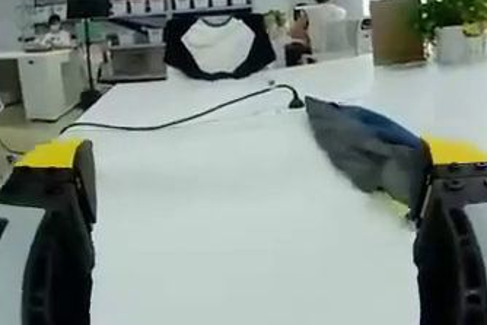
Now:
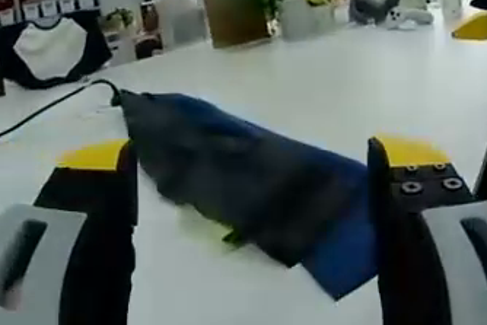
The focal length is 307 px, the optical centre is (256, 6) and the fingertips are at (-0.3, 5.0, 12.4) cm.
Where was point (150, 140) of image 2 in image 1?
[338, 142]
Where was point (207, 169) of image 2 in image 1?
[396, 170]
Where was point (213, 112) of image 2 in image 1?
[392, 126]
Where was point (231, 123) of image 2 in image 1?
[407, 136]
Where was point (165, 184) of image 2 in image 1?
[359, 177]
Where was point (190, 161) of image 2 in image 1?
[380, 162]
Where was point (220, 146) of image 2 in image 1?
[401, 153]
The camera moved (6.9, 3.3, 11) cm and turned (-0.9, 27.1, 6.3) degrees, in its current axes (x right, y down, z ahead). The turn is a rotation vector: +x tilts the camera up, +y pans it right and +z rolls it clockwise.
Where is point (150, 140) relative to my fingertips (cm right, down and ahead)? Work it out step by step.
In image 1: (338, 142)
Lens distortion: too large to triangulate
Estimated depth ≈ 32.5 cm
Right of the camera ≈ -12.5 cm
Down from the camera ≈ 16.0 cm
Offset = (right, down, depth) - fingertips = (-12.5, 16.0, 32.5) - (-0.3, 5.0, 12.4) = (-12.2, 11.0, 20.1) cm
Between the fingers? no
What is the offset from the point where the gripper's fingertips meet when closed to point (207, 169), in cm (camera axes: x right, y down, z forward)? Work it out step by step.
In image 1: (396, 170)
Lens distortion: too large to triangulate
Estimated depth ≈ 23.5 cm
Right of the camera ≈ -4.1 cm
Down from the camera ≈ 14.1 cm
Offset = (right, down, depth) - fingertips = (-4.1, 14.1, 23.5) - (-0.3, 5.0, 12.4) = (-3.8, 9.1, 11.1) cm
Between the fingers? no
